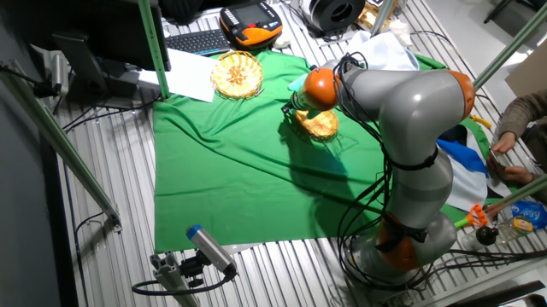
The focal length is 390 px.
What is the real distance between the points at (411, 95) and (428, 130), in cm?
7.8
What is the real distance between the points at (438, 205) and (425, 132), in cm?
21.3
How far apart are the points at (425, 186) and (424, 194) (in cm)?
2.4
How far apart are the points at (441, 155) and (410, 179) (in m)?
0.083
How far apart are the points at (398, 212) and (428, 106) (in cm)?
28.9
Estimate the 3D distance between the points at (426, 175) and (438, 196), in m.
0.073
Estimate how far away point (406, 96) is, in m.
0.768
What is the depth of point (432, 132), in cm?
77.8
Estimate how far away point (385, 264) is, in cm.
97.2
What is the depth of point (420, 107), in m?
0.753
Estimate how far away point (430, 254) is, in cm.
94.5
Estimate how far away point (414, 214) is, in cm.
90.1
